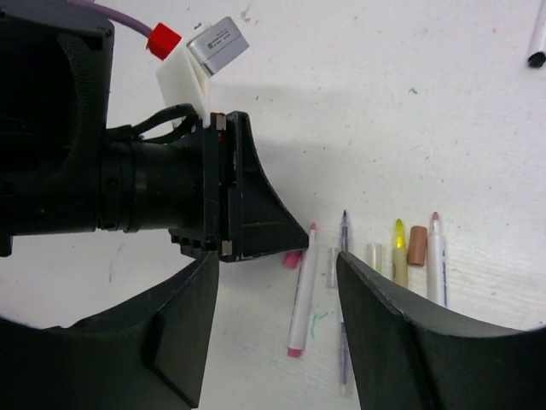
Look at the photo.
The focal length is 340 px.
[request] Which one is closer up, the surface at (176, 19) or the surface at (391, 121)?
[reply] The surface at (391, 121).
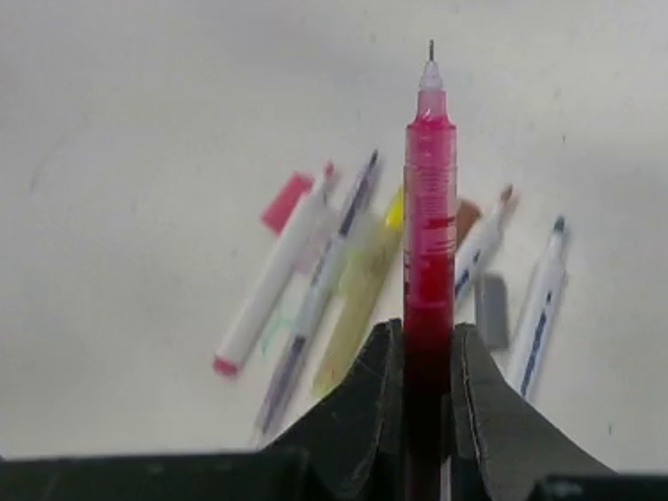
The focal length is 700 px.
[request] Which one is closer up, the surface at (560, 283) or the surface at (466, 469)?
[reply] The surface at (466, 469).
